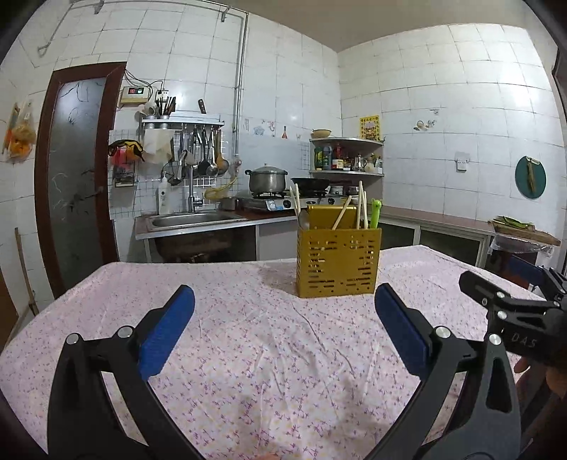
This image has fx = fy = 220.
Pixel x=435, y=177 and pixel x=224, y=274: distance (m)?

about 1.931 meters

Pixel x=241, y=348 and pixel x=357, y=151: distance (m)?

about 2.204 meters

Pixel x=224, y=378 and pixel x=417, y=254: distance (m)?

about 0.628 meters

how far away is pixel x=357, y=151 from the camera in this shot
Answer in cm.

about 208.1 centimeters

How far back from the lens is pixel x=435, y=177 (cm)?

about 158.2 centimeters

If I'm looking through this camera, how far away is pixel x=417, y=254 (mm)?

about 587 millimeters

